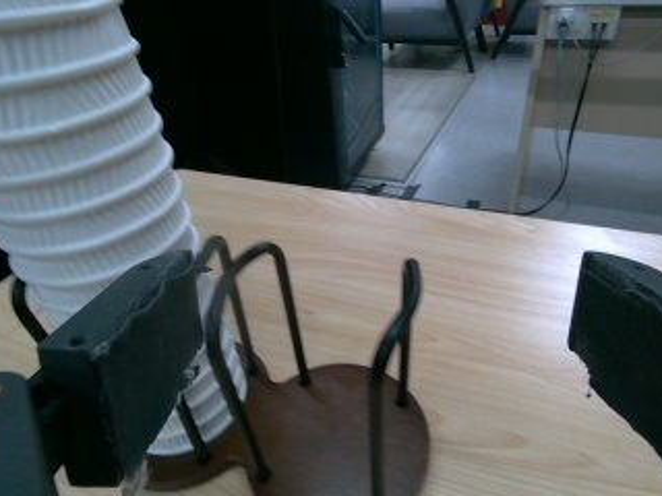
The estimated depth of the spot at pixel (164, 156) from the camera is 0.19 m.
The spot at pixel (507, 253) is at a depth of 0.40 m.
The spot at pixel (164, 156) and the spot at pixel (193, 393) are 0.13 m apart.
